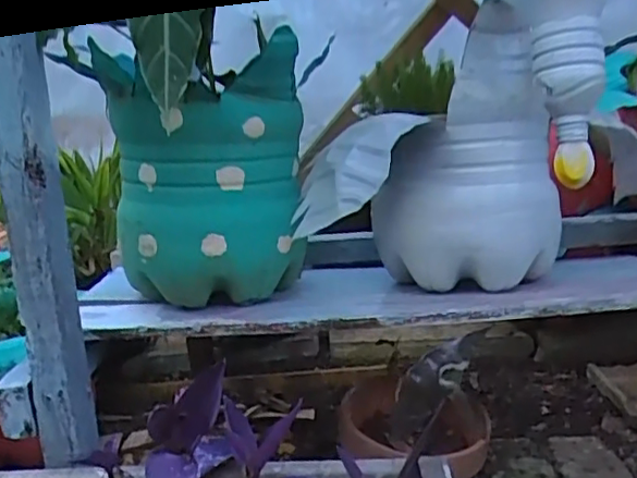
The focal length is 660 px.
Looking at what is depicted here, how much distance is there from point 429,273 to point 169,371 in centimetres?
69.3

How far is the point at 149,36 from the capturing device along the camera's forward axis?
2.023ft

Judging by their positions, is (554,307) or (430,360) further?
(554,307)

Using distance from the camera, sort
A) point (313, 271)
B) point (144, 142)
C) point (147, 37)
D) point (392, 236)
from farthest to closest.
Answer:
point (313, 271), point (392, 236), point (144, 142), point (147, 37)

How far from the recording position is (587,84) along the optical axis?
1.951 ft

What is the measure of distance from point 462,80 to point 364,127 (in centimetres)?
12.1

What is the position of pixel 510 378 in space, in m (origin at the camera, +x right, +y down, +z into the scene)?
(0.355, 0.258, 1.224)

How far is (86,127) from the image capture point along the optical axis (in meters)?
1.380

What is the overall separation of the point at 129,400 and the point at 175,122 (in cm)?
68.7

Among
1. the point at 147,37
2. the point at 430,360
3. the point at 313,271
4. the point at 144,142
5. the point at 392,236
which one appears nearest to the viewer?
the point at 430,360

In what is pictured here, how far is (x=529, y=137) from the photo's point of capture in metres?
0.756

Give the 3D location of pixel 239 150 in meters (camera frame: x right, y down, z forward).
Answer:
(-0.090, -0.100, 0.748)

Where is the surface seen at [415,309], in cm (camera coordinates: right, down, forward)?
(11.5, 8.4, 78.1)

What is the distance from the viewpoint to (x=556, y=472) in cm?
95.6

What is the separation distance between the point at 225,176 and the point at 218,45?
105.6 cm

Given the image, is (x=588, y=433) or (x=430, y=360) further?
(x=588, y=433)

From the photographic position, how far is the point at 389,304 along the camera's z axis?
2.627 ft

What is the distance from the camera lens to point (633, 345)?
1336 millimetres

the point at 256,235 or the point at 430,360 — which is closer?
the point at 430,360

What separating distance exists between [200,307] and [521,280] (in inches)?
15.79

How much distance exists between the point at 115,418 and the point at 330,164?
0.687 meters

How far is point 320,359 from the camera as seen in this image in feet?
4.312

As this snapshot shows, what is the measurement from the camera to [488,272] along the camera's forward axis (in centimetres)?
81.5
